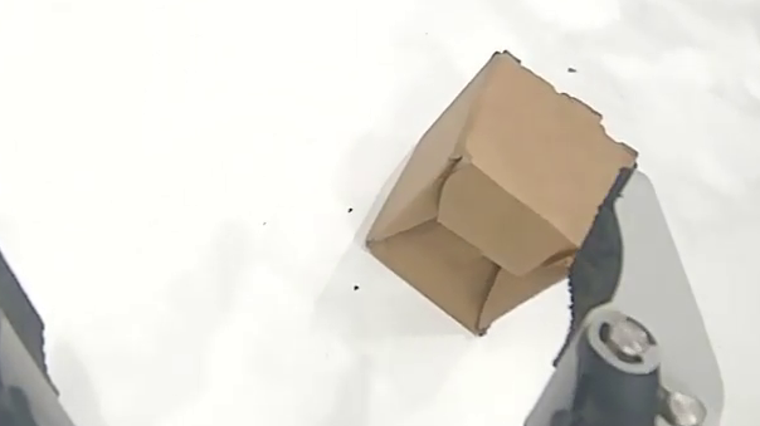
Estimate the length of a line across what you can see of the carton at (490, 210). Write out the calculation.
True size ~ 11.6 cm
Opposite edges: (428, 298), (570, 97)
Size in the image = sqrt((570 - 428)**2 + (298 - 97)**2) = 246 px
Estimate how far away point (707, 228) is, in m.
0.382
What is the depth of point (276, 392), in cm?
25.5
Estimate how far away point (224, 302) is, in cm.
26.8
